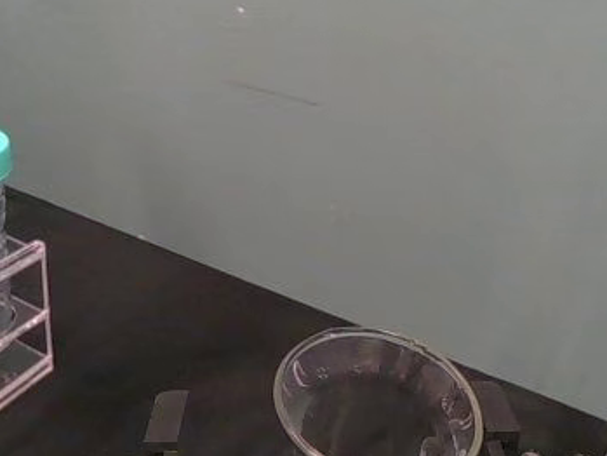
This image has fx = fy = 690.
please estimate depth for the surface at (x=258, y=63)
Measure in centimetres.
Answer:
The surface at (x=258, y=63) sits 78cm from the camera.
Can you tell how far the surface at (x=275, y=114) is from the camera in centimetres?
Answer:
The z-distance from the camera to the surface at (x=275, y=114) is 80cm.
Tell me the distance between the camera and the surface at (x=284, y=112). Measure in centimetres.
Answer:
The range from the camera to the surface at (x=284, y=112) is 79cm.
Can you tell how far the surface at (x=289, y=241) is from the camera in centimetres?
Answer:
The surface at (x=289, y=241) is at a depth of 88cm.
